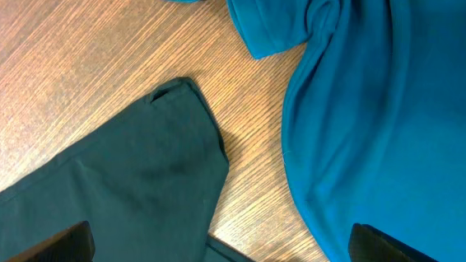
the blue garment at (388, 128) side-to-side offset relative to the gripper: right: 12.7 cm
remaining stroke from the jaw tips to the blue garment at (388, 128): 12.3 cm
